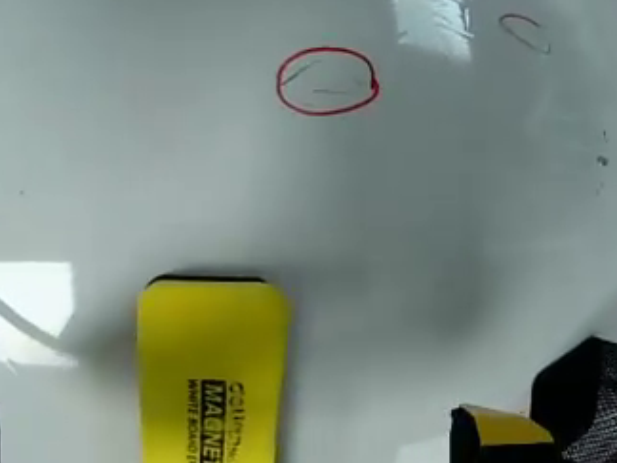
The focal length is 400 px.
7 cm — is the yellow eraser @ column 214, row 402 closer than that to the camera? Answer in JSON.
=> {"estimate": false}
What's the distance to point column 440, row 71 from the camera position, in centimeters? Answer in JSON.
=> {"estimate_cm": 17.8}
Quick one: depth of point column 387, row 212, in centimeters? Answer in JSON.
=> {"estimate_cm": 16.8}
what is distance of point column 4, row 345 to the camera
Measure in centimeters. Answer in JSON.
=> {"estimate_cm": 12.3}
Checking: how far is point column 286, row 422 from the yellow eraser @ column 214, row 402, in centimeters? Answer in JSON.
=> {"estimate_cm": 4.7}
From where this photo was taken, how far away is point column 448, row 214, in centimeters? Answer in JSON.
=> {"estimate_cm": 17.7}
